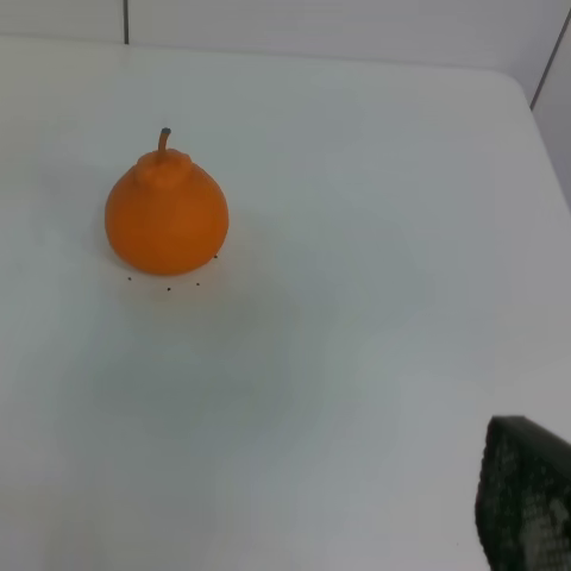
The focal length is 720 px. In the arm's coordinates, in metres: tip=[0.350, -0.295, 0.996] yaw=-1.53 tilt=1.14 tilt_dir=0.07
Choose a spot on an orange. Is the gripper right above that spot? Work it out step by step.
Orange: at (168, 214)
Where the gripper would land: below the picture
Offset right in the picture ≈ -0.019 m
Offset up in the picture ≈ 0.287 m
Picture right, in the arm's axes = (cos(yaw), sin(yaw)) = (cos(-1.53), sin(-1.53)) = (0.041, -0.999)
Picture up, in the arm's axes = (-sin(yaw), cos(yaw)) = (0.999, 0.041)
Move = offset right × picture right + offset up × picture up = -0.019 × (0.041, -0.999) + 0.287 × (0.999, 0.041) = (0.286, 0.031) m
New position = tip + move = (0.350, -0.295) + (0.286, 0.031) = (0.636, -0.264) m
Distance to move = √(0.286² + 0.031²) = 0.288 m
Lined up (within 0.02 m)? 0.288 ≥ 0.02, so no
